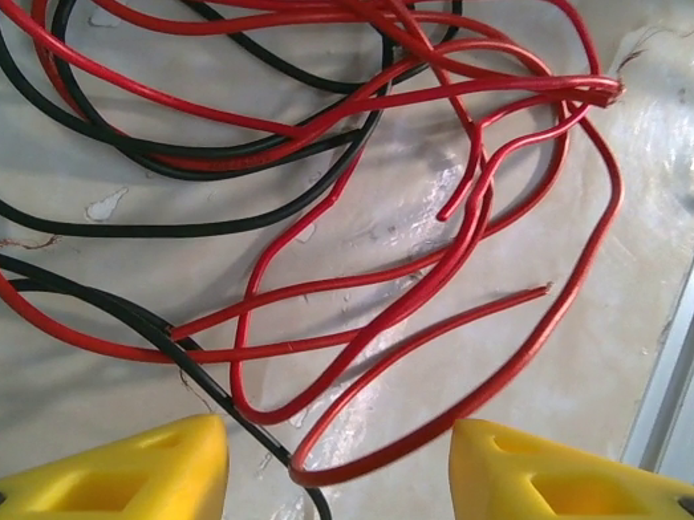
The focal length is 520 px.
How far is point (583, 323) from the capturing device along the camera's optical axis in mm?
187

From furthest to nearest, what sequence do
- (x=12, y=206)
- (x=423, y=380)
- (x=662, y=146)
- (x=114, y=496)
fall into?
(x=662, y=146) → (x=423, y=380) → (x=12, y=206) → (x=114, y=496)

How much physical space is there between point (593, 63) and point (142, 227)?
155mm

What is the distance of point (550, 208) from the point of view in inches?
7.13

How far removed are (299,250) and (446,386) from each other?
0.217 ft

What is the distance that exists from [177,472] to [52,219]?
0.092m

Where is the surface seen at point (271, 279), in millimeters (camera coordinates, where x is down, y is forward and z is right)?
(6, 152, -22)

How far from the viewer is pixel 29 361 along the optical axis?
133mm

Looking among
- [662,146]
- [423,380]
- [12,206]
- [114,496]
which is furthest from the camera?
[662,146]

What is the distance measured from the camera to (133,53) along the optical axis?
13.8cm

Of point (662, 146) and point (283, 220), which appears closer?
point (283, 220)

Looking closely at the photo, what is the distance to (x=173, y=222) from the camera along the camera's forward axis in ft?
0.470

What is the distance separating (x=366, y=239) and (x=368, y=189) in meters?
0.015

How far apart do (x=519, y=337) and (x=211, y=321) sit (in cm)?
10.3

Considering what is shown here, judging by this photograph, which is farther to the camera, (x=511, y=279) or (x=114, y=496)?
(x=511, y=279)

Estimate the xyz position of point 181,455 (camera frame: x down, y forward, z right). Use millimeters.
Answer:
(28, 75, -24)

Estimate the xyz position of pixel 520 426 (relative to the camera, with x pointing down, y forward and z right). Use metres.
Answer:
(0.057, 0.181, 0.060)

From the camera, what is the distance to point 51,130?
133 mm

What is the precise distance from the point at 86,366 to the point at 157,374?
0.018m

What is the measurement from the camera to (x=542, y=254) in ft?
0.592

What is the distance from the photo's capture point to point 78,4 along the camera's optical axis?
13.4 cm

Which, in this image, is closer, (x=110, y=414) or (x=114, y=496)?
(x=114, y=496)

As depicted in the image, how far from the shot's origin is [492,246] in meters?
0.175
